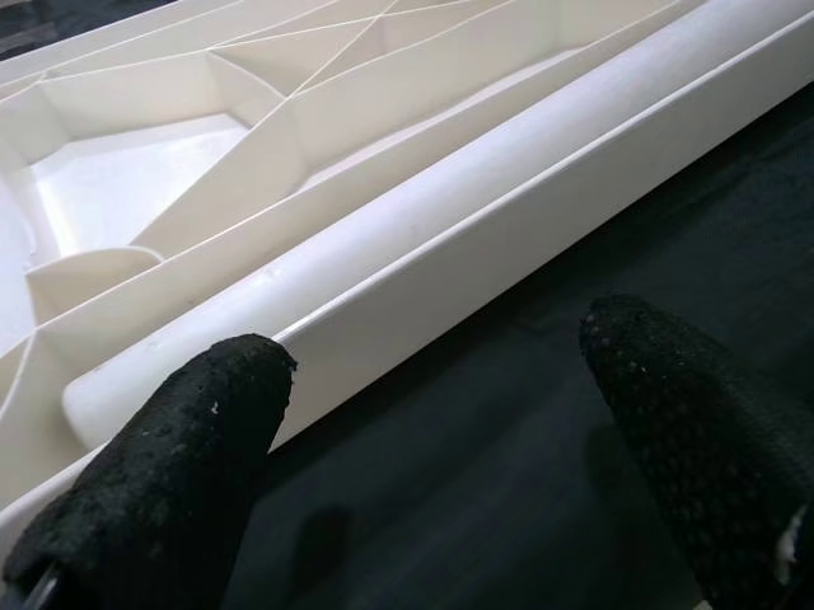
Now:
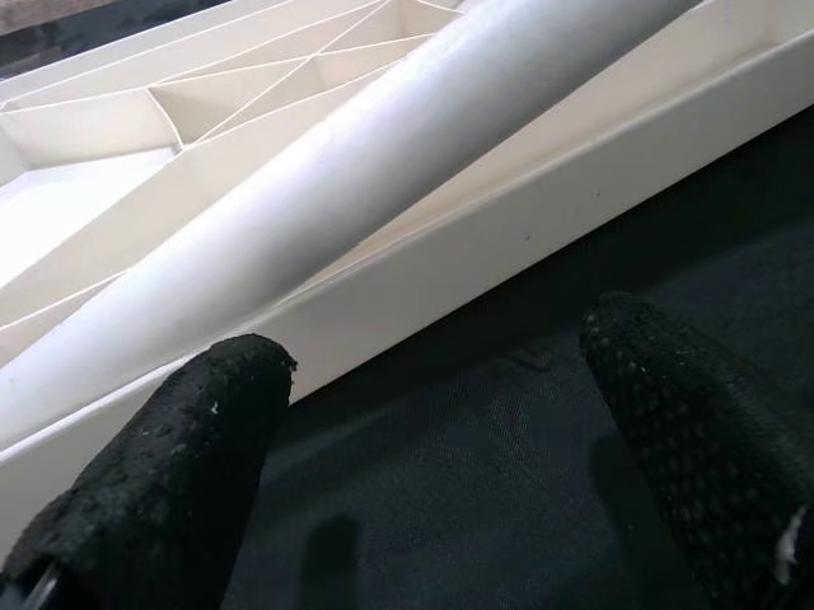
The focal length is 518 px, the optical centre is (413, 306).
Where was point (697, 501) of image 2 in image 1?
on the gripper
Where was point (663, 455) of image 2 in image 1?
on the gripper
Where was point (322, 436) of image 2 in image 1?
[481, 360]
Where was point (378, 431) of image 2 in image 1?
[535, 352]
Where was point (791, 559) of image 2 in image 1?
on the gripper
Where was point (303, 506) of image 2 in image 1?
[481, 419]
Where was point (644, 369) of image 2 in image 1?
on the gripper
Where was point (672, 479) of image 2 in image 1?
on the gripper
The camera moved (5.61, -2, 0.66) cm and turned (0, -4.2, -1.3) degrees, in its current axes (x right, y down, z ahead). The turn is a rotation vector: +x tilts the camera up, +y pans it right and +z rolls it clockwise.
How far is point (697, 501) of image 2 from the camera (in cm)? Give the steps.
Match in image 1: it moves with the camera, so can't triangulate
Depth by eye ≈ 6.7 cm
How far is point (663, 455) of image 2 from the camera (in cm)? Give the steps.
Match in image 1: it moves with the camera, so can't triangulate
Depth by eye ≈ 7.3 cm
